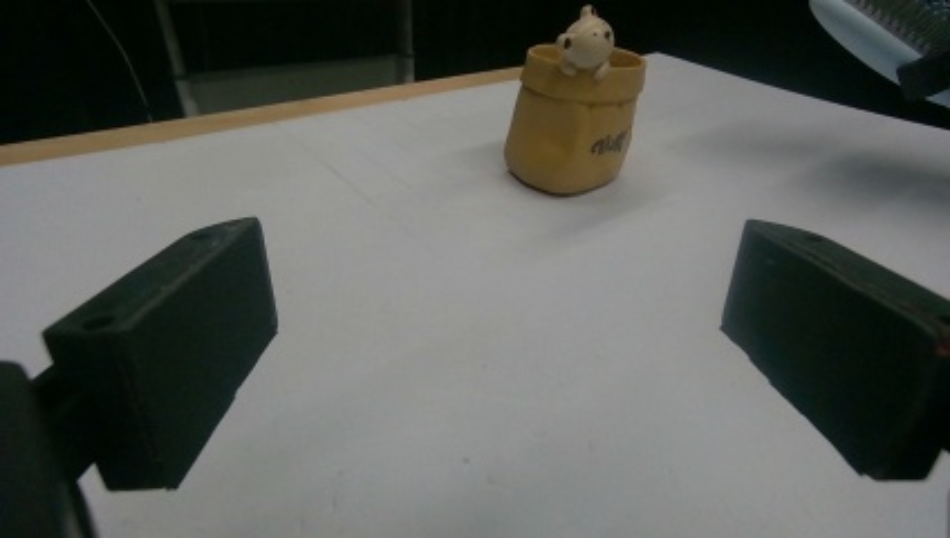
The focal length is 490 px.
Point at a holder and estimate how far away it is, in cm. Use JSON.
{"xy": [576, 117], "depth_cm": 28.2}
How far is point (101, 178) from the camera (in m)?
0.295
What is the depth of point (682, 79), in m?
0.568
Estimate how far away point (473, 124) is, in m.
0.411
